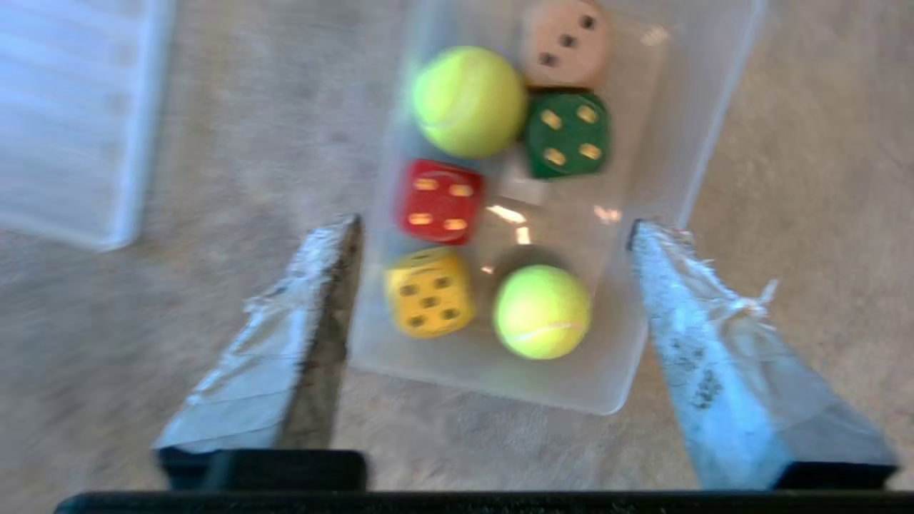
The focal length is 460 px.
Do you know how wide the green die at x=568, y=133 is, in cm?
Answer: About 5.6 cm
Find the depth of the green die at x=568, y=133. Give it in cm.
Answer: About 28.4 cm
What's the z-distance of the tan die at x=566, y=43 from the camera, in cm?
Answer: About 27.6 cm
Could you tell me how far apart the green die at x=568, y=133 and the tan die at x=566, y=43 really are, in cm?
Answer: About 5.3 cm
